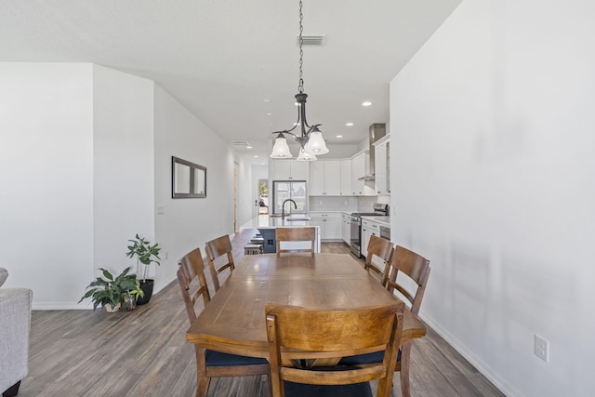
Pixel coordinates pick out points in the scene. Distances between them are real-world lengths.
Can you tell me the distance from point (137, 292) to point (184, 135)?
103 inches

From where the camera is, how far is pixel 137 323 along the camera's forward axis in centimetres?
277

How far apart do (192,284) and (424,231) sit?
315 centimetres

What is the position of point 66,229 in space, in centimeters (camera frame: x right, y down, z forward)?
(-263, 35, 311)

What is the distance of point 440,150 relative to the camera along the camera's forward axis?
2475mm

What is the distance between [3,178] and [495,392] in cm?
494

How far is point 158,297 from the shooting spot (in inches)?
136

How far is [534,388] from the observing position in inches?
60.4

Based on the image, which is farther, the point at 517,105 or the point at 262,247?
the point at 262,247

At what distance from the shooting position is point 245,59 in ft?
9.73

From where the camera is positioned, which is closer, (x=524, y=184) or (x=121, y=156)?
(x=524, y=184)

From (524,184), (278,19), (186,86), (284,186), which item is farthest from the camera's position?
(284,186)

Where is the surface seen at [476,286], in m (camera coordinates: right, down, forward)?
(1.30, 0.64, 1.98)

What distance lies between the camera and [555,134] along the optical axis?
140cm

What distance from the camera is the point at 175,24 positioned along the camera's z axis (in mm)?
2381

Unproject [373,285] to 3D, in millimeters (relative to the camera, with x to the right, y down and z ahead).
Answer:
(429, 494, 1547)

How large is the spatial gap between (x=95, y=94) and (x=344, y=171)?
224 inches

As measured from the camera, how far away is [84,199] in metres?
3.12

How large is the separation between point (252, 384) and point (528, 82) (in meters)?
2.53

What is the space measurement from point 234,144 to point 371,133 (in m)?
4.02

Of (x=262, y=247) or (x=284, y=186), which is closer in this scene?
(x=262, y=247)

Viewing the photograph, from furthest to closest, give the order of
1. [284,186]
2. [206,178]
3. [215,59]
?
[284,186] > [206,178] > [215,59]

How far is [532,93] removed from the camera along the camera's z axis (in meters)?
1.53
